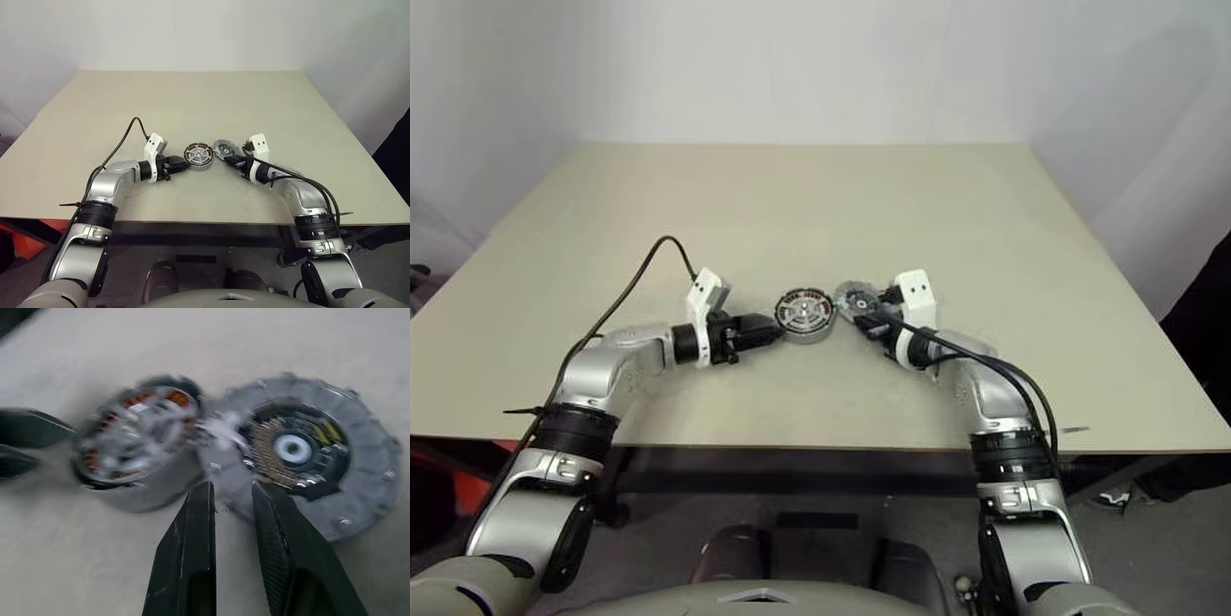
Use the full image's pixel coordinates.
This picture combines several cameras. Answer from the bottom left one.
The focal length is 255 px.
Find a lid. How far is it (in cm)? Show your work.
Pixel: (301, 452)
Edges: (205, 433), (398, 477)
Span in the image = sqrt((398 - 205)^2 + (477 - 433)^2) = 198 px
True span ≈ 8.2 cm
Depth = focal length * true span / span in the image = 255 * 8.2 / 198 = 10.6 cm
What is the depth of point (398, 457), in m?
0.104
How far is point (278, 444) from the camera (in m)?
0.118
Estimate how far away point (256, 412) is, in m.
0.127
